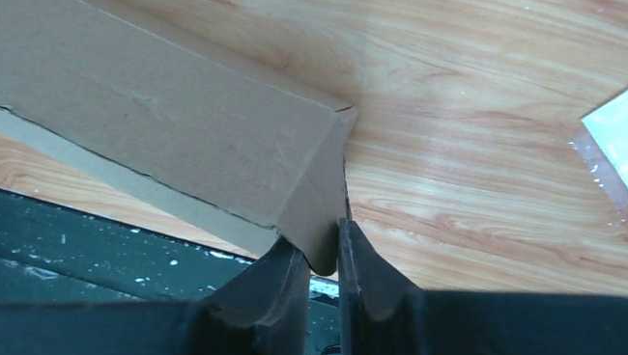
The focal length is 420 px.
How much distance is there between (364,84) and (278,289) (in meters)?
0.256

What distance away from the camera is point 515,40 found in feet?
0.976

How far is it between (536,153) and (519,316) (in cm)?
31.7

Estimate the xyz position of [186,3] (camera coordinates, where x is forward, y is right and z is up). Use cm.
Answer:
(32.6, -9.9, 13.6)

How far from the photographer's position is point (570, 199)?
312 millimetres

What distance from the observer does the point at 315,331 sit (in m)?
0.358

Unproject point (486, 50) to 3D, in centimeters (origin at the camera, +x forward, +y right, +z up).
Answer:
(30.1, 12.7, 9.3)

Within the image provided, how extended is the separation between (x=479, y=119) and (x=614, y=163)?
10.4cm

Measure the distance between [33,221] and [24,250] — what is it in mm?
31

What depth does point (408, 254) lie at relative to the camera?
0.337m

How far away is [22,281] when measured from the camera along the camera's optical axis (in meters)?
0.387

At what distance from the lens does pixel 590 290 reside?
321mm

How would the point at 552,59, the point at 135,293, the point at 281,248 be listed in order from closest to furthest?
the point at 281,248, the point at 552,59, the point at 135,293

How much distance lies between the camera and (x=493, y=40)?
0.300 metres

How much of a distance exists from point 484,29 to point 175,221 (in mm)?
292

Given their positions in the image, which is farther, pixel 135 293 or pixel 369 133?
pixel 135 293

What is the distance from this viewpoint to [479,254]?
0.329 metres

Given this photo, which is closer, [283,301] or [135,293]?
[283,301]

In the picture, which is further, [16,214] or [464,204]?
[16,214]

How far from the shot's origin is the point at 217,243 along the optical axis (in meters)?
0.359

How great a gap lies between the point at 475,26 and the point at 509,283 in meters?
0.203

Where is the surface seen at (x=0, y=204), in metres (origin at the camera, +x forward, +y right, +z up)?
(0.380, -0.285, -0.024)

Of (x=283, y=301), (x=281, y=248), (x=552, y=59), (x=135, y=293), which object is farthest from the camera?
(x=135, y=293)
